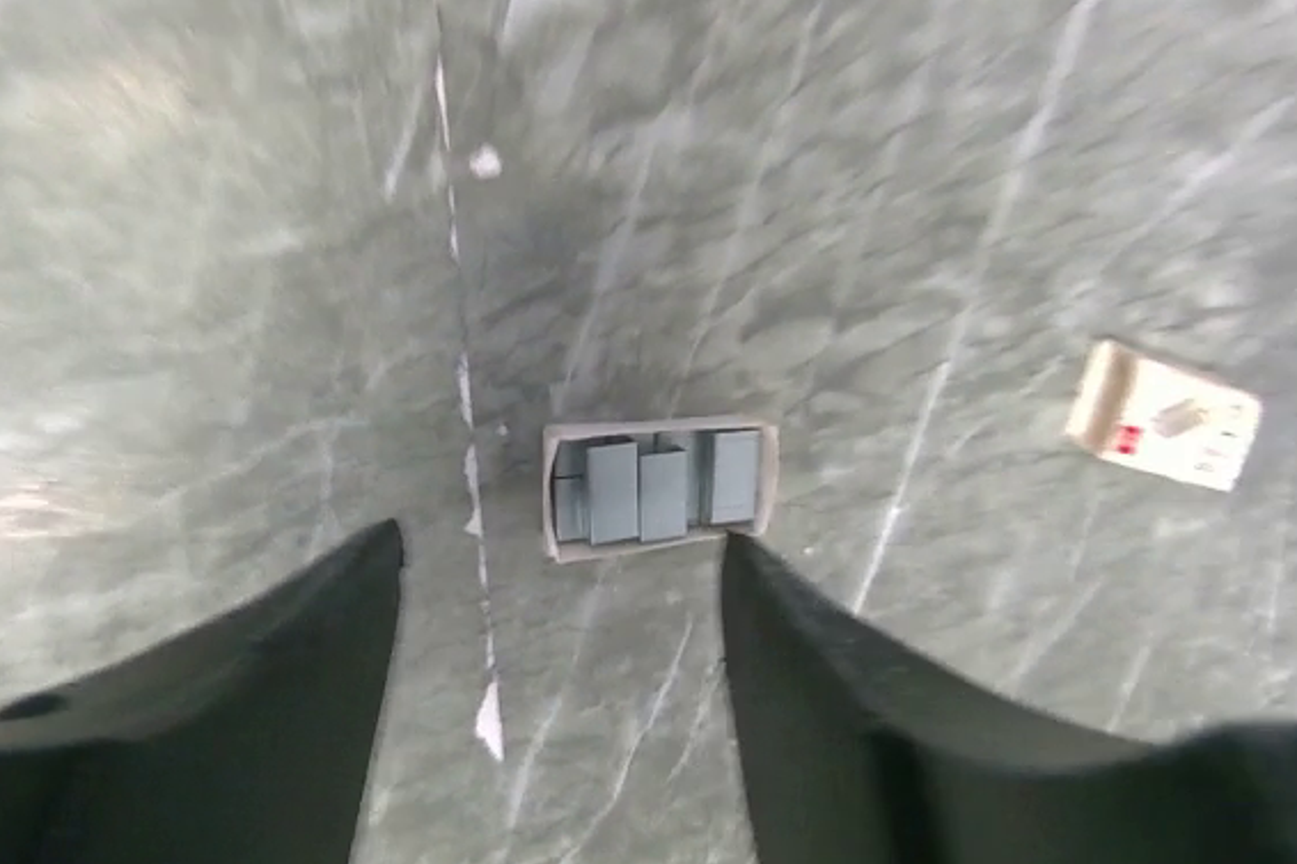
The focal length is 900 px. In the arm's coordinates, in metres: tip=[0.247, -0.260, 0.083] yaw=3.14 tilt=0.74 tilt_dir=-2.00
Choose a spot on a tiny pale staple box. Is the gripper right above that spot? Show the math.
Tiny pale staple box: at (1172, 422)
Spot straight below the gripper: (466, 454)
Gap right in the image ≈ 0.207 m
Gap up in the image ≈ -0.001 m
Image right, in the arm's axes = (cos(yaw), sin(yaw)) = (cos(3.14), sin(3.14)) = (-1.000, 0.002)
Image up, in the arm's axes = (-sin(yaw), cos(yaw)) = (-0.002, -1.000)
Move = gap right × image right + gap up × image up = 0.207 × (-1.000, 0.002) + (-0.001) × (-0.002, -1.000) = (-0.207, 0.001) m
New position = tip + move = (0.247, -0.260) + (-0.207, 0.001) = (0.040, -0.259) m
Length of the move = √((-0.207)² + 0.001²) = 0.207 m
Lined up (within 0.02 m)? 0.207 ≥ 0.02, so no
